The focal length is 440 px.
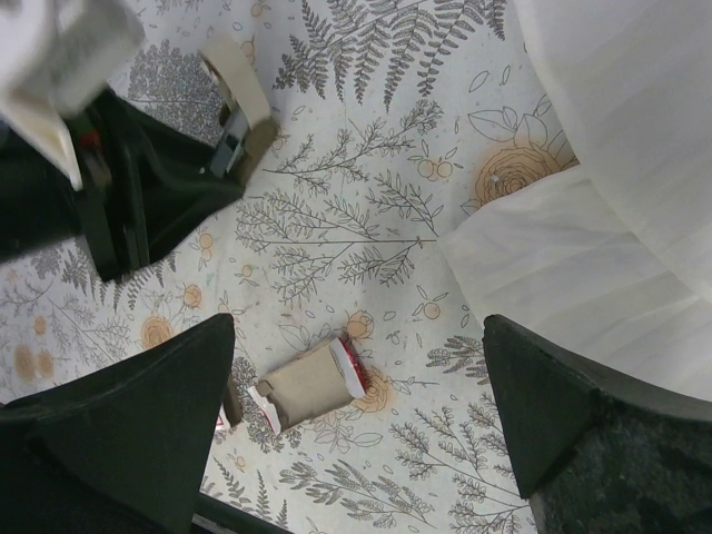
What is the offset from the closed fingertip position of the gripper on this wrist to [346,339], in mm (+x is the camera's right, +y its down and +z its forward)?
(-7, 23, 116)

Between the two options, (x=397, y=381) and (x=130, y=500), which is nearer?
(x=130, y=500)

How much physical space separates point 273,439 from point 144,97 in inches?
10.76

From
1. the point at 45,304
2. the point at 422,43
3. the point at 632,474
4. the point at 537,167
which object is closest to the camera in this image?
the point at 632,474

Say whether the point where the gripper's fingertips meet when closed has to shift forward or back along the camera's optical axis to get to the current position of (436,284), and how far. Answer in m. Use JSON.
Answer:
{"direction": "forward", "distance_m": 0.087}

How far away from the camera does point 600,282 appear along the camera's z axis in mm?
188

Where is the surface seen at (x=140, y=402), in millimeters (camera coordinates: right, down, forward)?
(-44, 26, 87)

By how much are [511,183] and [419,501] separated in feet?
0.607

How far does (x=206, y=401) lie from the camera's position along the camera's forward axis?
0.124 metres

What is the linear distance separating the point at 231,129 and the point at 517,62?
0.162 metres

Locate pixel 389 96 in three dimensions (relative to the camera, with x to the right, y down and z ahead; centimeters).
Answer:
(1.7, -9.7, 24.0)

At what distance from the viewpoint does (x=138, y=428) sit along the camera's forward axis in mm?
87

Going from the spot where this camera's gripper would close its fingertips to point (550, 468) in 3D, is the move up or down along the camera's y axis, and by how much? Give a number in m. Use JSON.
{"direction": "down", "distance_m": 0.026}

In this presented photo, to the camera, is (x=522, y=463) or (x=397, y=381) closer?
(x=522, y=463)

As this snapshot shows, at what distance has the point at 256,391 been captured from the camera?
28.6cm

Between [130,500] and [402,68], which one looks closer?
[130,500]

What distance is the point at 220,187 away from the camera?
26.2 cm

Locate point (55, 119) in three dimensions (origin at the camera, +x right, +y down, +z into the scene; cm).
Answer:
(-11.0, -5.5, 15.5)

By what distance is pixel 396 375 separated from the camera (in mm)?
251

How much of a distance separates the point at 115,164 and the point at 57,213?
34mm

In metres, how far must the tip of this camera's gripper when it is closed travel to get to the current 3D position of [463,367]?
0.106

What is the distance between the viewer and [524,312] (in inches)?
7.90

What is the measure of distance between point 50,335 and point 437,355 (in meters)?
0.389

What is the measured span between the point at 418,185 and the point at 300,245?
85mm

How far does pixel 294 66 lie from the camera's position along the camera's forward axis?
26.7 centimetres

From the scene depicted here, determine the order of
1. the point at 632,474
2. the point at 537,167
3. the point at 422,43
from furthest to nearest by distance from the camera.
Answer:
1. the point at 422,43
2. the point at 537,167
3. the point at 632,474

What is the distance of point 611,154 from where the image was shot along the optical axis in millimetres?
176
